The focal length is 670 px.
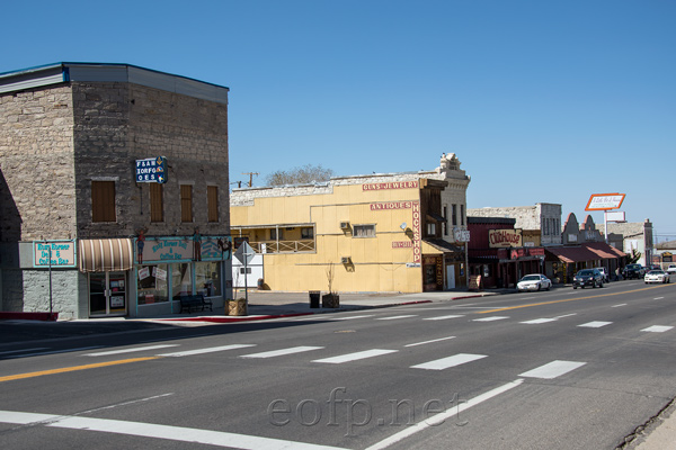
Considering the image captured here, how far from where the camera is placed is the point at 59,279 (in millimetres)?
27391

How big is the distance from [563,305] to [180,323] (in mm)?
16848

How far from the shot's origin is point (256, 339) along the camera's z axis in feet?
59.4

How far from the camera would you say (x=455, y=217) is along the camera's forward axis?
52.4 m

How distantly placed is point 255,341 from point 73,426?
9525mm

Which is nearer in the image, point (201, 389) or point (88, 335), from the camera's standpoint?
point (201, 389)

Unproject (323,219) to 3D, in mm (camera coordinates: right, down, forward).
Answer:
(-1048, -377, 50125)

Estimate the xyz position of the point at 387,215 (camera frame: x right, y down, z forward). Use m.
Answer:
(3.50, -0.68, 48.03)

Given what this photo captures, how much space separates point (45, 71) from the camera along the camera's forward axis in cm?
2742

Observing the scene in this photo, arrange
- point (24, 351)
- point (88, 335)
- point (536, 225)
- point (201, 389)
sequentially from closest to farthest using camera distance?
point (201, 389) < point (24, 351) < point (88, 335) < point (536, 225)

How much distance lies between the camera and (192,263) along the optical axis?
31.3 m

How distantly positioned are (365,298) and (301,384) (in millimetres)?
32094

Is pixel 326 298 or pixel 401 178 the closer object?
pixel 326 298

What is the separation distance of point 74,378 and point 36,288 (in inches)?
712

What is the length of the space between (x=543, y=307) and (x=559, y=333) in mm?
11370

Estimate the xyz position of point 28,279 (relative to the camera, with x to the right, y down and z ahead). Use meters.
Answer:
(-12.86, 2.27, 28.00)

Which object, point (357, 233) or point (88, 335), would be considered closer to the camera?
point (88, 335)

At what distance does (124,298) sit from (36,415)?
2038cm

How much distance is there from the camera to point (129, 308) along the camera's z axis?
28.2 m

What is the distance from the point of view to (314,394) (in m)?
9.87

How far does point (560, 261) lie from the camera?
225ft

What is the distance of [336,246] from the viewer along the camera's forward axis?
163ft

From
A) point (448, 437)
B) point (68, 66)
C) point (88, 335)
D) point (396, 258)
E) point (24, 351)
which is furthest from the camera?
point (396, 258)
